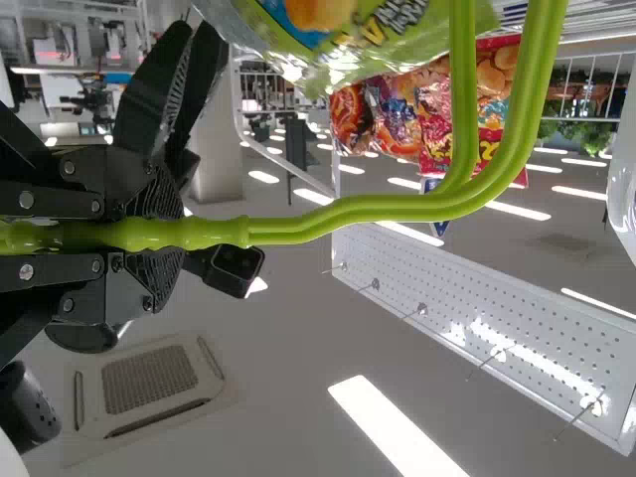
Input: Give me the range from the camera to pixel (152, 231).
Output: The distance from the camera to pixel (152, 231) comes out to 148 mm.
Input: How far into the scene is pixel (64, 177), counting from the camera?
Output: The estimated depth of pixel (64, 177) from the camera is 117 mm.
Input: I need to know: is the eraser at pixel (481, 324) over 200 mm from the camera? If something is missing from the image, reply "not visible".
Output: not visible
